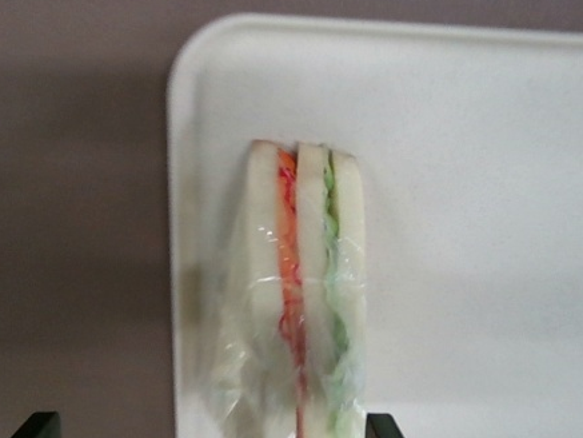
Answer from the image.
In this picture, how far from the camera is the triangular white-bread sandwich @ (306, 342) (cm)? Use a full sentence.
The triangular white-bread sandwich @ (306, 342) has a depth from the camera of 19 centimeters.
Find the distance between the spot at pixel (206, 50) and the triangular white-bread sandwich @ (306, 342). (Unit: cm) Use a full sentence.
distance from the spot at pixel (206, 50) to the triangular white-bread sandwich @ (306, 342) is roughly 13 centimeters
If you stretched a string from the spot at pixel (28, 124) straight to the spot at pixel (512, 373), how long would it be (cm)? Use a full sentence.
The straight-line distance between the spot at pixel (28, 124) and the spot at pixel (512, 373) is 27 centimeters.
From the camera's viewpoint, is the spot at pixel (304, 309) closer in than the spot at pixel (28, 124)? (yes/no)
yes
